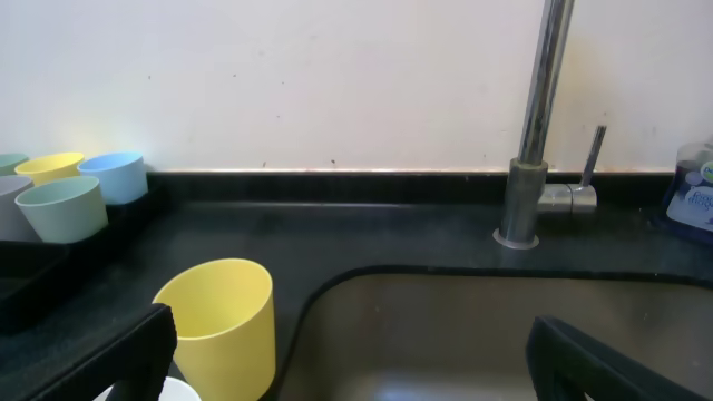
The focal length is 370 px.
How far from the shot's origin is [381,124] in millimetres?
470

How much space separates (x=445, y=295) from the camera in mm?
344

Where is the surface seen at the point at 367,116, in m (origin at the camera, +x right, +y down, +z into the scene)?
(0.016, -0.112, 0.468)

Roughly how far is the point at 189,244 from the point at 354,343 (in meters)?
0.25

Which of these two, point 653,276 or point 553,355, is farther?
point 653,276

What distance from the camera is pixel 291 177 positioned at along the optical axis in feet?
1.65

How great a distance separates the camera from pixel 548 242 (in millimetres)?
403

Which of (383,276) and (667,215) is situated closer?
(383,276)

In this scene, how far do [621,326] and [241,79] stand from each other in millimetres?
478

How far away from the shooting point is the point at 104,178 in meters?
0.45

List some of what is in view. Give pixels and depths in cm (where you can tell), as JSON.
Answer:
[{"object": "faucet", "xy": [540, 123], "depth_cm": 34.9}, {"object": "yellow cup", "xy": [217, 323]}]

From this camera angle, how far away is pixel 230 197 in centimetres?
52.7

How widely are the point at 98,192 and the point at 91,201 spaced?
1.4 centimetres

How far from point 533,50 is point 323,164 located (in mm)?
289

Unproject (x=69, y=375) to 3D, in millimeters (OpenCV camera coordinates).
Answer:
(-51, 31, 65)

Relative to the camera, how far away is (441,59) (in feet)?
1.40

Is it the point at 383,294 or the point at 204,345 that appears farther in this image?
the point at 383,294

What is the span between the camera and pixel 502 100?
1.446ft
